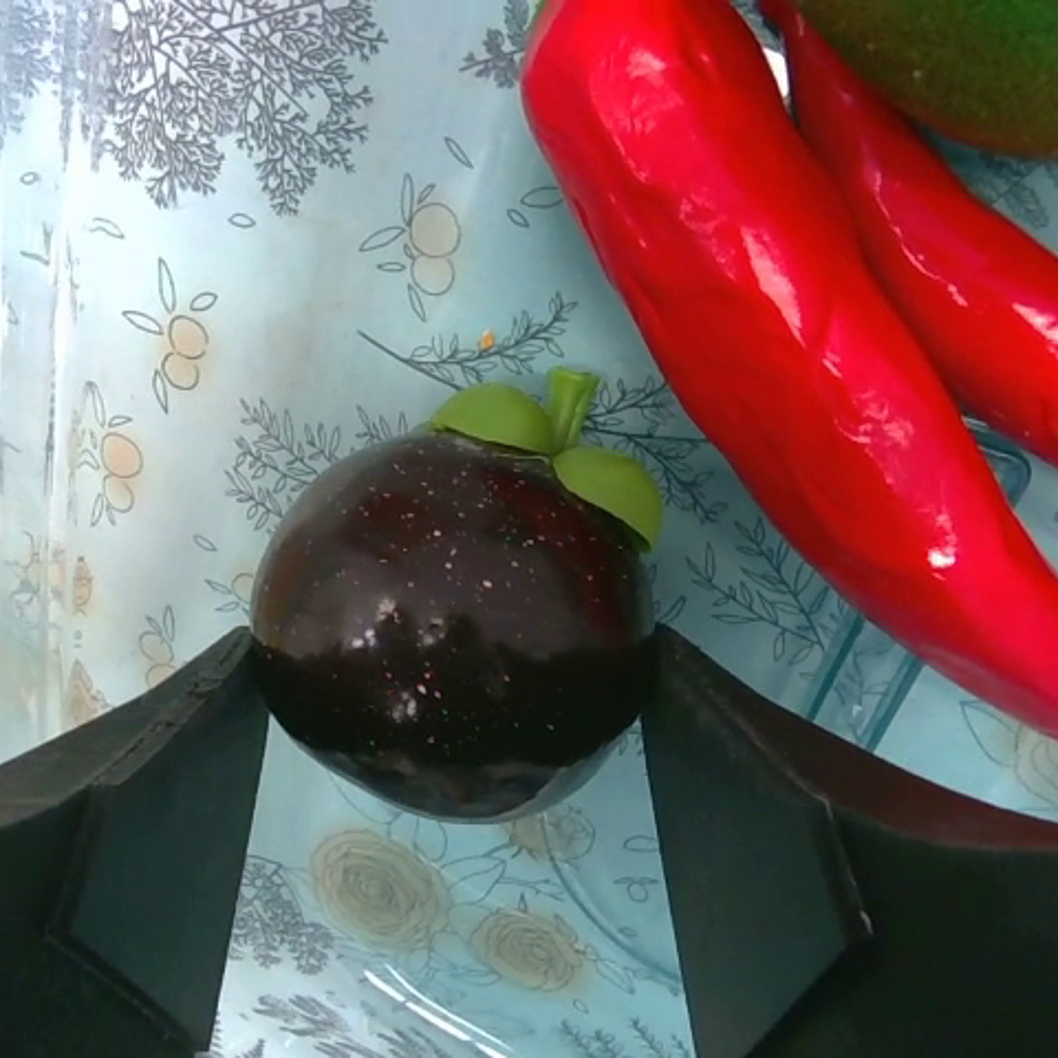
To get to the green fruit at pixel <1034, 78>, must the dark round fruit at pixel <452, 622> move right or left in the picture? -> right
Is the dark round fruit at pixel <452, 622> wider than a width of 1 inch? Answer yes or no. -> yes
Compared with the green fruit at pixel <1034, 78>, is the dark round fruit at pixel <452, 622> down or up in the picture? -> down
